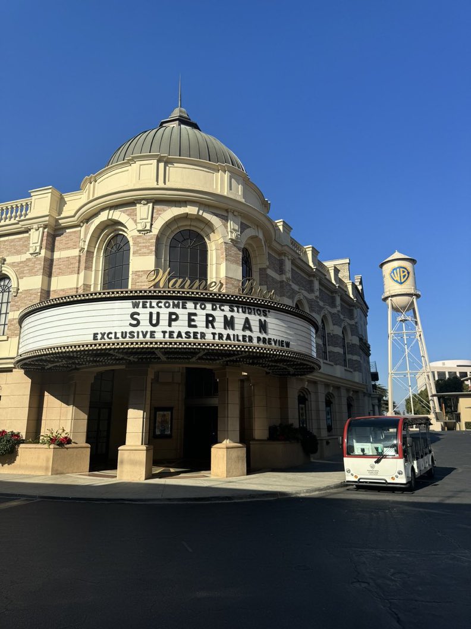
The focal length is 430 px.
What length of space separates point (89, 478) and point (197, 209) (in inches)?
448

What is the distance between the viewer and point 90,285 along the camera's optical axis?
61.3 feet

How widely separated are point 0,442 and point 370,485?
14509mm

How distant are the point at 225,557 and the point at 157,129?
20474mm

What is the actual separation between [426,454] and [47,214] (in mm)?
19761

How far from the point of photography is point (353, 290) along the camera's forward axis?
3769cm

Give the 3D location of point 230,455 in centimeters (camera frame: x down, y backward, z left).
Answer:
(549, -1655, 20)

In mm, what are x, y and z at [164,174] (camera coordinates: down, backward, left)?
(-5860, -17828, 2974)

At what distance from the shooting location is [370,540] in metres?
8.03

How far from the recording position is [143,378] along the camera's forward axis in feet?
53.7

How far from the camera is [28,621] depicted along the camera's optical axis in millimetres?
4719

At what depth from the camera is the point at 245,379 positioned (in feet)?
67.9

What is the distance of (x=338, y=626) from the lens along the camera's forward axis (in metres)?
4.57

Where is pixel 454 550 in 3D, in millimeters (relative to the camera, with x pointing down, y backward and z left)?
(4099, -7406, -3799)

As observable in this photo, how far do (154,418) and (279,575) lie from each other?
17144mm

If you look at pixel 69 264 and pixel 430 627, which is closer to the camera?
pixel 430 627

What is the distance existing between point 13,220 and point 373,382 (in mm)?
51508

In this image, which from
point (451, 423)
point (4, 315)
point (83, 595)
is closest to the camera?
point (83, 595)

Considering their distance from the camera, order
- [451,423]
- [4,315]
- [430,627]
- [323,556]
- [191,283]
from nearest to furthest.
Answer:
[430,627], [323,556], [191,283], [4,315], [451,423]

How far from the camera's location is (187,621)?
15.4 feet

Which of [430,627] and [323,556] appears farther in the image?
[323,556]

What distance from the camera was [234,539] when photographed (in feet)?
26.9

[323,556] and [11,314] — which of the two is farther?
[11,314]
